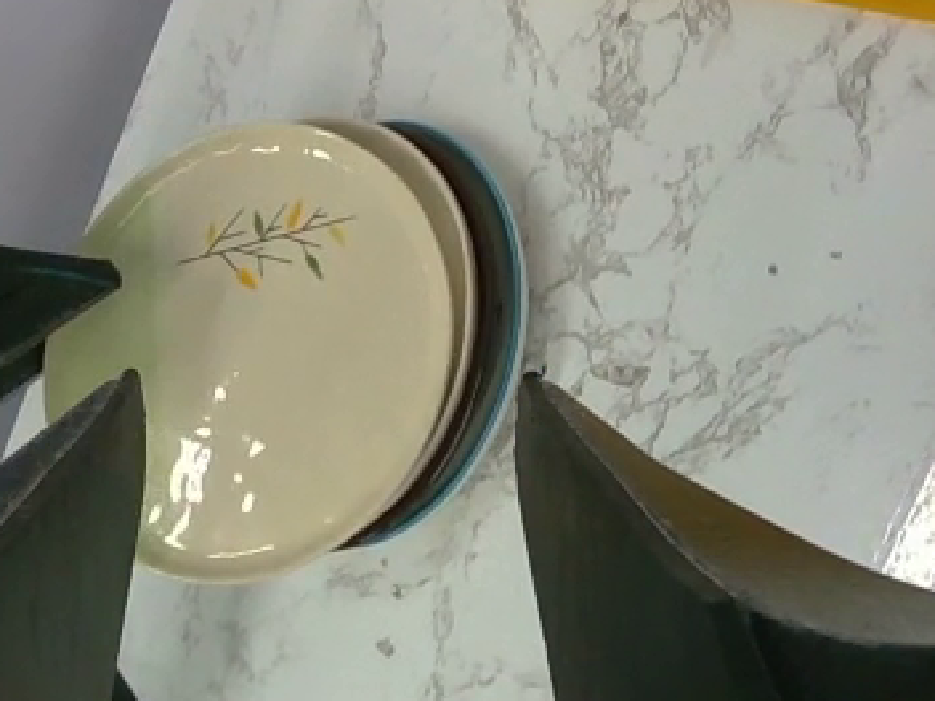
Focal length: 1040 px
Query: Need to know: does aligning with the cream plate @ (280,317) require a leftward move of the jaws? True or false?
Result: true
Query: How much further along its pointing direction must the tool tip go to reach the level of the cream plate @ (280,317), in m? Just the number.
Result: 0.223
